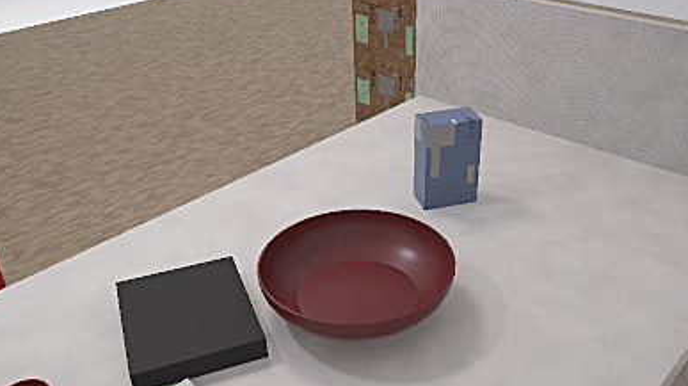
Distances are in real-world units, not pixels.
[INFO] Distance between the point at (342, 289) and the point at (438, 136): 271 mm
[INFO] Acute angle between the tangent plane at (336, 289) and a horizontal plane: 0 degrees
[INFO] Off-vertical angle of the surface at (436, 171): 0 degrees
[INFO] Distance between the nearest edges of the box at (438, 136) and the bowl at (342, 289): 115 mm
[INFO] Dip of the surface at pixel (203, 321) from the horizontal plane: 0 degrees
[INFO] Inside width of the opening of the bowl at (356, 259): 232 mm
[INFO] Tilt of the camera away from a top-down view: 61 degrees
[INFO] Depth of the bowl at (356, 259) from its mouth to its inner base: 53 mm
